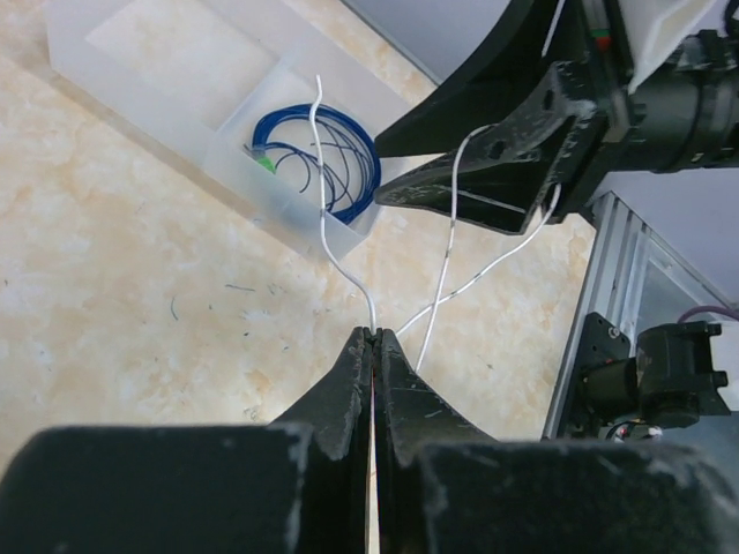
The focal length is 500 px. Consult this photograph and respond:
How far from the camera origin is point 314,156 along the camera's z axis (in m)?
0.485

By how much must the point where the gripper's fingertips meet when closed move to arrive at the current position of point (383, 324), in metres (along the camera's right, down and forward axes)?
(0.012, 0.025, 0.316)

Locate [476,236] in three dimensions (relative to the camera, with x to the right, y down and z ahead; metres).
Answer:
(0.120, -0.046, 0.561)

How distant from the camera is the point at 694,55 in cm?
20.1

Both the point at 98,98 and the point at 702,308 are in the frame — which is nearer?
the point at 98,98

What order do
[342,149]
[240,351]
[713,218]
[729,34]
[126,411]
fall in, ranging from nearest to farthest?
[729,34] < [126,411] < [240,351] < [342,149] < [713,218]

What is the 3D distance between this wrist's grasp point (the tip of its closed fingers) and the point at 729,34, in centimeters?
20.1

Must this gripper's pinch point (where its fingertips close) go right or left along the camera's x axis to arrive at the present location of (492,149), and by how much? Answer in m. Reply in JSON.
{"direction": "right", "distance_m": 0.051}

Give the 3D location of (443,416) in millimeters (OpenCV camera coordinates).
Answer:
(12, 23, 83)

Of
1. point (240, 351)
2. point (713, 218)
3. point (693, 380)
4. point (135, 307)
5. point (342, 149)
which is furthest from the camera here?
point (713, 218)

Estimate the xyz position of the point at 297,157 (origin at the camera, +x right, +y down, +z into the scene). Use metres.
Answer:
(-0.069, -0.114, 0.478)

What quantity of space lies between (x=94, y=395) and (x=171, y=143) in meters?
0.209

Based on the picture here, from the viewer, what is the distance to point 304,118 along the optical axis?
1.628 feet

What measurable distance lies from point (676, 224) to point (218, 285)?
651 millimetres

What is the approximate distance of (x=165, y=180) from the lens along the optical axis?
1.357 ft

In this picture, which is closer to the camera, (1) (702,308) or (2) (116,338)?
(2) (116,338)

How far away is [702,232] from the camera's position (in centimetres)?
70.5

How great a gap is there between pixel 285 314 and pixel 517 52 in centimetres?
27.9

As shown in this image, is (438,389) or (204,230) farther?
(438,389)

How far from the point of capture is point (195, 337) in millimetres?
383

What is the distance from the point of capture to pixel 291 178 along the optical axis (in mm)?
467

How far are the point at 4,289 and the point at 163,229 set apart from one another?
0.114m

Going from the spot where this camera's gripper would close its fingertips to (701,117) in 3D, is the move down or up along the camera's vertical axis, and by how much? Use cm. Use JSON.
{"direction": "up", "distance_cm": 8.5}

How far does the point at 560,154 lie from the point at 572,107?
2.6cm

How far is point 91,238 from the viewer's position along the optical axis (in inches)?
14.62

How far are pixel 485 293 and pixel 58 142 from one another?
415 mm

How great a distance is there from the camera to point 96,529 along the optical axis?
3.0cm
